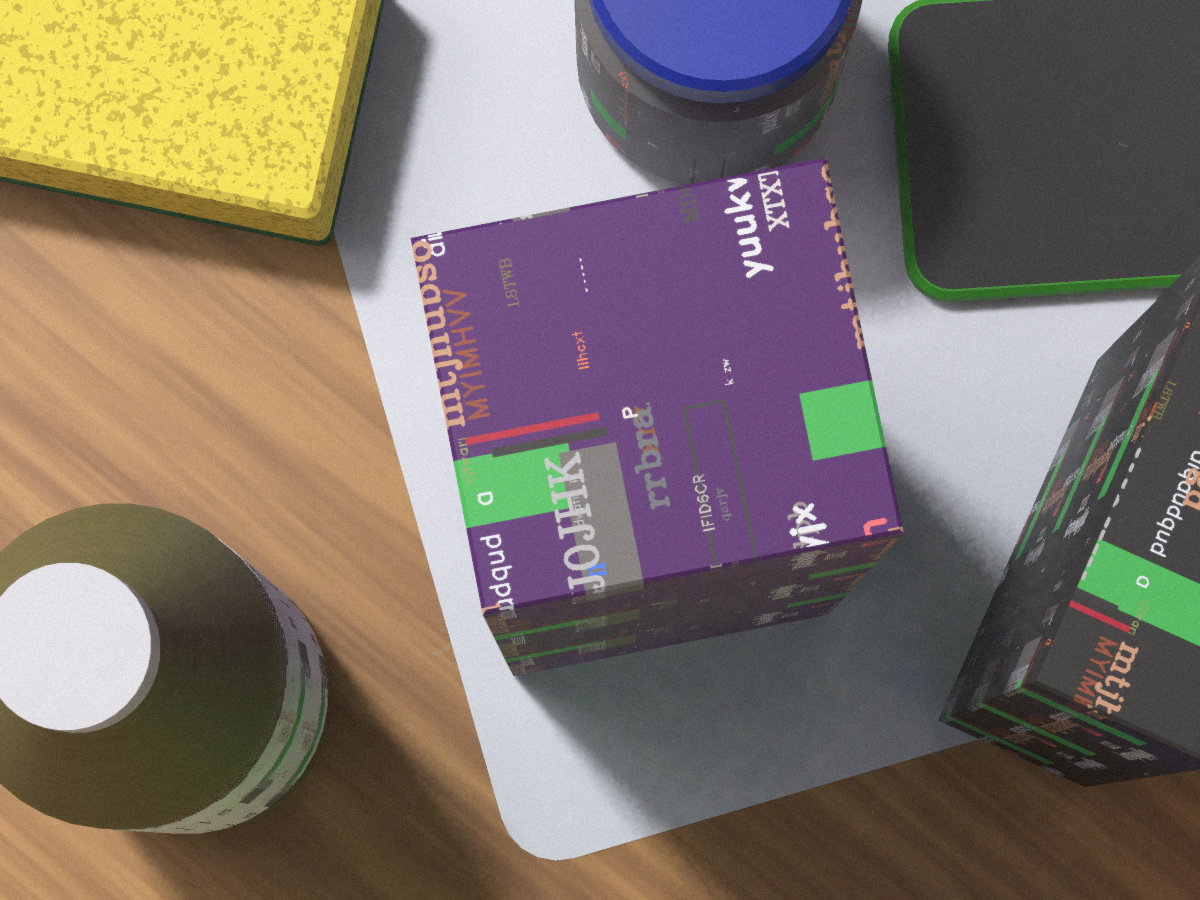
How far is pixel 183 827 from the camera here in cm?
70.5

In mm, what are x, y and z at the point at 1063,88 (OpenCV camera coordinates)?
(111, -86, 797)

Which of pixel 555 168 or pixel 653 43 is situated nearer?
pixel 653 43

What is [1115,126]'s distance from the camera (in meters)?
0.795

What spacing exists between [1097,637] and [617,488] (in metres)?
0.096

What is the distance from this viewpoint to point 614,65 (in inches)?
28.59

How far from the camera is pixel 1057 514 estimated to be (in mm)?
716

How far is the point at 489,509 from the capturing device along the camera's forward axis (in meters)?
0.591

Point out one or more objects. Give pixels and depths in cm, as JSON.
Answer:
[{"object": "box", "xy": [659, 415], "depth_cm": 59.3}]

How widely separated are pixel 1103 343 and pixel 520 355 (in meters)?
0.244

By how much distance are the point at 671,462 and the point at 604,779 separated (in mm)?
208

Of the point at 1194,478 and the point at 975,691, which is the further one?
the point at 975,691

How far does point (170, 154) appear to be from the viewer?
2.509ft

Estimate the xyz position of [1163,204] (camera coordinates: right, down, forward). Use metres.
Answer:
(0.134, -0.058, 0.793)

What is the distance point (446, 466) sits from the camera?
0.794 metres

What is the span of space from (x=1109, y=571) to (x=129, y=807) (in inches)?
7.58

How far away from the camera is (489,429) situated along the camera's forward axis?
0.592 metres
